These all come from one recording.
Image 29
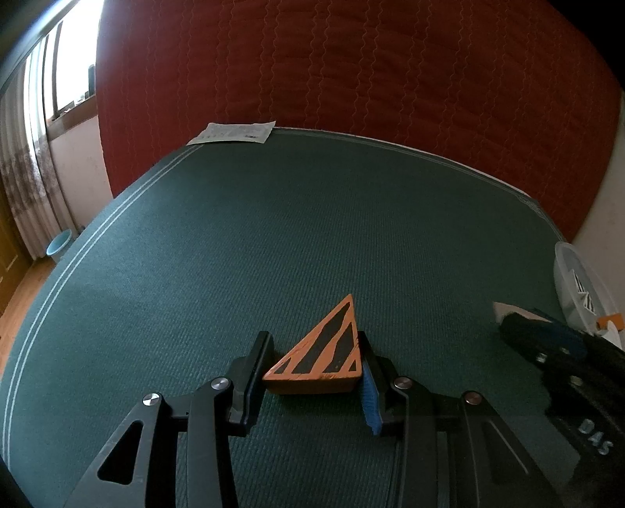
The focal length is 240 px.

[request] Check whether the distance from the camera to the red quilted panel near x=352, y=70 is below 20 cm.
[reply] No
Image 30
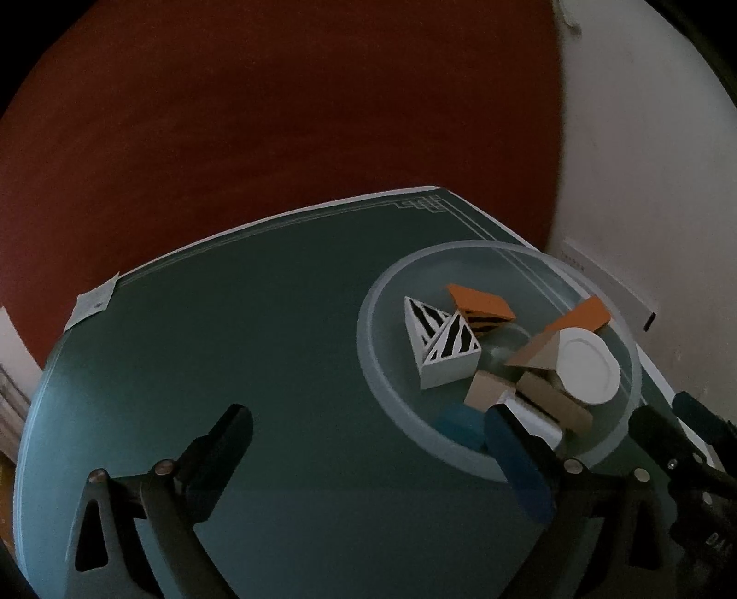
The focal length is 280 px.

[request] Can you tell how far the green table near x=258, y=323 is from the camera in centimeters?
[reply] 23.9 cm
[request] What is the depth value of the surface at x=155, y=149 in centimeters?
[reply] 30.4 cm
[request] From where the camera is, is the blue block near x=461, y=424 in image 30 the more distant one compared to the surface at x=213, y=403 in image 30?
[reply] No
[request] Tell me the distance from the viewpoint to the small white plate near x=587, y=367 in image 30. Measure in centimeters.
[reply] 14.2 cm
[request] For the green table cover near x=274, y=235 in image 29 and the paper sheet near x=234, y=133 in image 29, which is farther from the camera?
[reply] The paper sheet
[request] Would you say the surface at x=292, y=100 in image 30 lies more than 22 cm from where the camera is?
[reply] Yes
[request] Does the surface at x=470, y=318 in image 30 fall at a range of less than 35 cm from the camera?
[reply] Yes
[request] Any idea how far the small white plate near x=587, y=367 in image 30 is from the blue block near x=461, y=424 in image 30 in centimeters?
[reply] 9.6 cm
